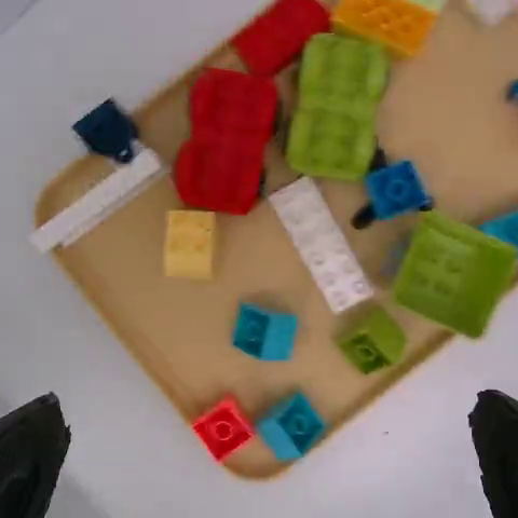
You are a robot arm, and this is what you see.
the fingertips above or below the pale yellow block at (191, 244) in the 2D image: below
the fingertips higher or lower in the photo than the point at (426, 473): higher
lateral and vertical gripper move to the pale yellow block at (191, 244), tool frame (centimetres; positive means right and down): [-5, 4]
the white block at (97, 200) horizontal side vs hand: left
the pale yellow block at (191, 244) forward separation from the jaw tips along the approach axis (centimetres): 19
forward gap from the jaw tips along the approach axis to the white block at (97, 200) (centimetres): 19
